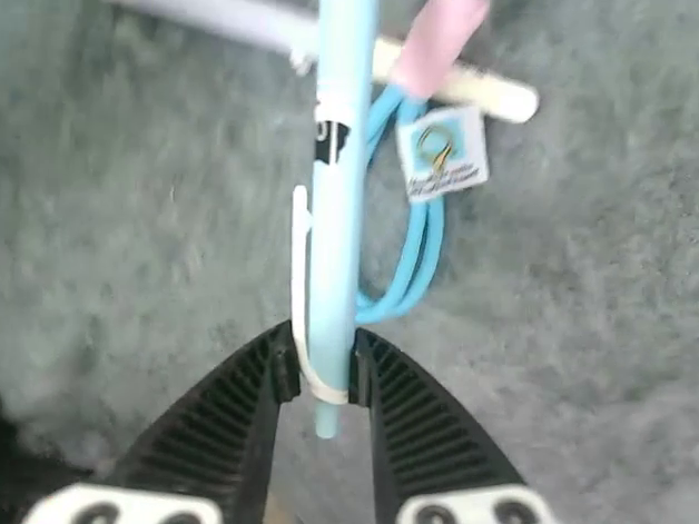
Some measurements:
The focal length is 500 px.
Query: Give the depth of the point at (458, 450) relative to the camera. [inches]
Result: About 3.5 inches
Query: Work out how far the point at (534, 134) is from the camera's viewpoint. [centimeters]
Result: About 17.5 centimeters
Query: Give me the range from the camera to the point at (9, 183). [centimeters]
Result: About 17.9 centimeters
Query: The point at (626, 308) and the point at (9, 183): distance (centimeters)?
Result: About 23.6 centimeters
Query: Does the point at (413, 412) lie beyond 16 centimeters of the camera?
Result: No
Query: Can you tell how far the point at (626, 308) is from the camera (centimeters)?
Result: About 20.0 centimeters
